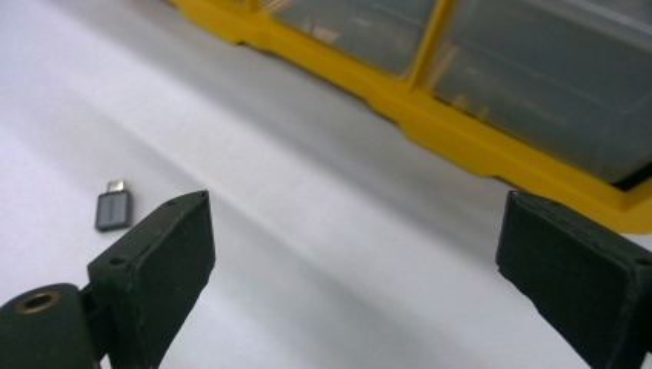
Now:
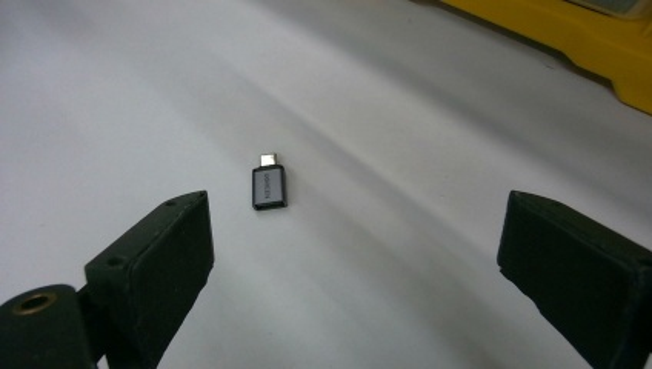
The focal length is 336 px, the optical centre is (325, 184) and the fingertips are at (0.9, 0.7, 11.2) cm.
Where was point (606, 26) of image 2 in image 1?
[386, 83]
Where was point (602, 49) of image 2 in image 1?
[385, 99]
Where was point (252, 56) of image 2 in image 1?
[110, 92]
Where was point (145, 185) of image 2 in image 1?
out of view
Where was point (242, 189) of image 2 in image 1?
[86, 214]
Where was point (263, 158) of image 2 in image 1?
[111, 185]
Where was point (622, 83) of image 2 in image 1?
[402, 124]
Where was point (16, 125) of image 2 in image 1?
out of view
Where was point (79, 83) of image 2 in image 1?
out of view
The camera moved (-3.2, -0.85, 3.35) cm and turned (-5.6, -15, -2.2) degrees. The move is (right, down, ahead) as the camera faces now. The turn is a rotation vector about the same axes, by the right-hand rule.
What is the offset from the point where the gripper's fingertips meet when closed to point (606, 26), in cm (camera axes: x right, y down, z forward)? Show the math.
Same point in image 1: (386, 83)
Lens distortion: small
Without the rotation = (386, 83) rotated by (5.6, 15, 2.2) degrees = (493, 39)
Parallax in x = 493 - 606 = -113 px
Pixels from centre = 493 - 325 = 168 px
Depth = (focal length * move right - pixels from centre * move ahead) / parallax = (336 * (-3.2) - 168 * 3.35) / (-113) = (-1075.2 - 562.8) / (-113) = -1638 / (-113) = 14.5 cm
Right of the camera: about 12.3 cm
Down from the camera: about -6.9 cm
From the fingertips = (right, down, depth) - fingertips = (12.3, -6.9, 14.5) - (0.9, 0.7, 11.2) = (11.4, -7.6, 3.3) cm
Between the fingers? no
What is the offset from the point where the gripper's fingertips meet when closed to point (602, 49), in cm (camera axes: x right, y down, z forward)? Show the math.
Same point in image 1: (385, 99)
Lens distortion: small
Without the rotation = (385, 99) rotated by (5.6, 15, 2.2) degrees = (491, 58)
Parallax in x = 491 - 602 = -111 px
Pixels from centre = 491 - 325 = 166 px
Depth = (focal length * move right - pixels from centre * move ahead) / parallax = (336 * (-3.2) - 166 * 3.35) / (-111) = (-1075.2 - 556.1) / (-111) = -1631.3 / (-111) = 14.7 cm
Right of the camera = (x - centre x) * depth / focal length = (602 - 325) * 14.7 / 336 = 12.1 cm
Down from the camera = (y - centre y) * depth / focal length = (49 - 184) * 14.7 / 336 = -5.9 cm
From the fingertips = (right, down, depth) - fingertips = (12.1, -5.9, 14.7) - (0.9, 0.7, 11.2) = (11.2, -6.6, 3.5) cm
Between the fingers? no
